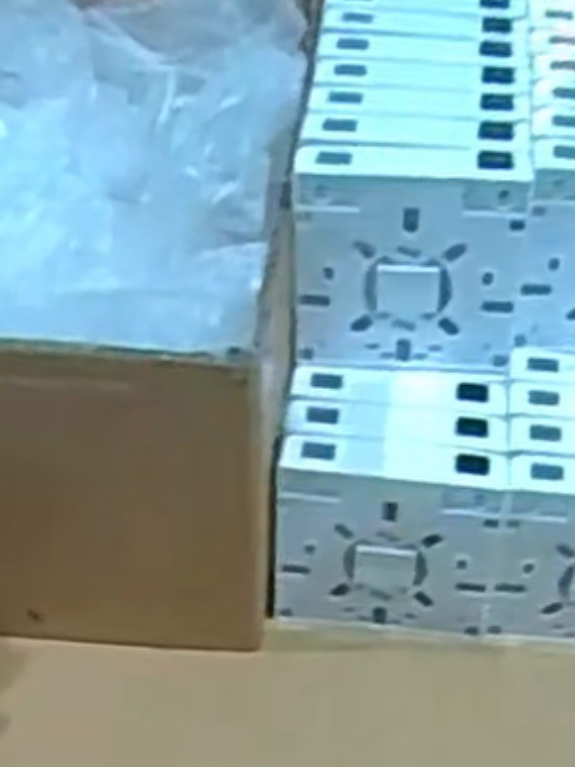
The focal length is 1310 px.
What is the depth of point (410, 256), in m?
0.49
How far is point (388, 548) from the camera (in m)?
0.51
